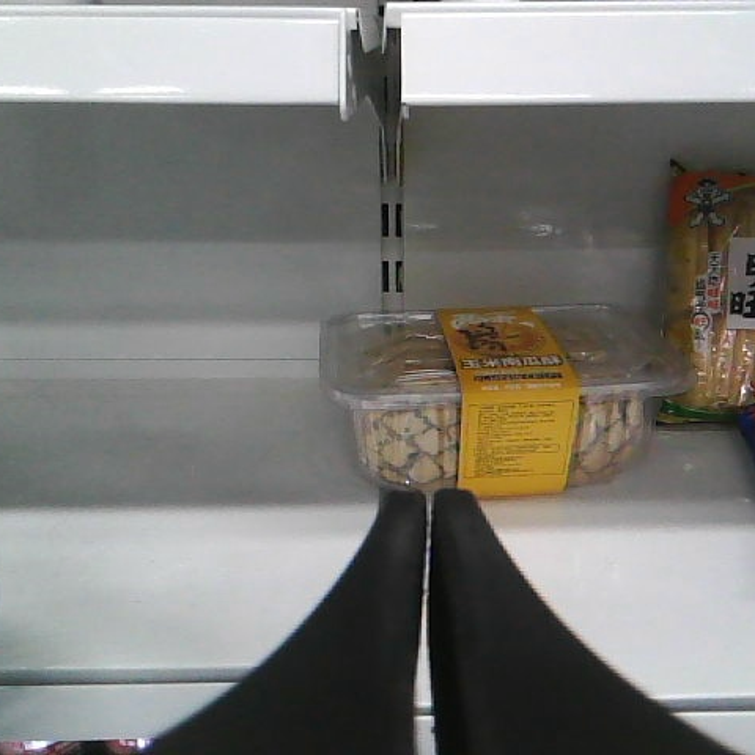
depth from camera for the snack packet at (740,305)
[inches] Roughly is fine. Answer in JSON.
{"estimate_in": 24}

Find the true width of the yellow label. [inches] Roughly is fine. Answer in JSON.
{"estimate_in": 3}

How far apart are the yellow label at (519,384) and the snack packet at (740,305) in real space, point to point in inches? Roughly is fine. Answer in JSON.
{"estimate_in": 9}

Estimate depth: the yellow label. [inches] Roughly is fine. Answer in JSON.
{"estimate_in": 19}

